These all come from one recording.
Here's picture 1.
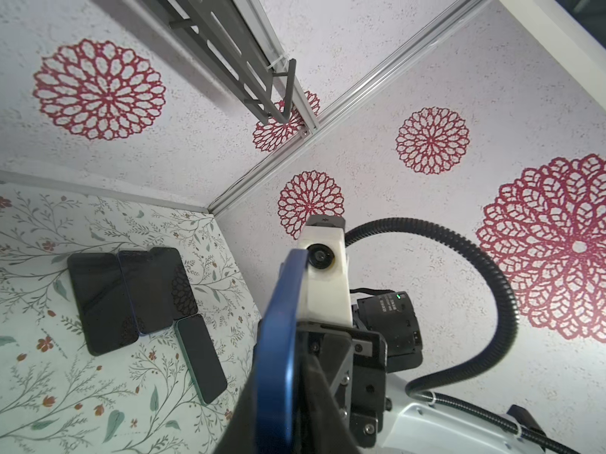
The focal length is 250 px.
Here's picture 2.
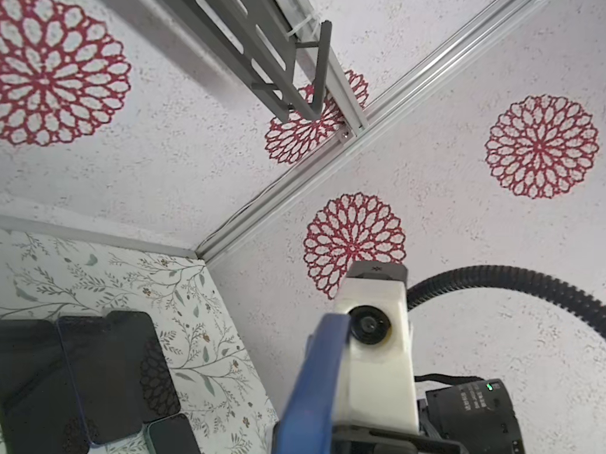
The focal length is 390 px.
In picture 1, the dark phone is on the left.
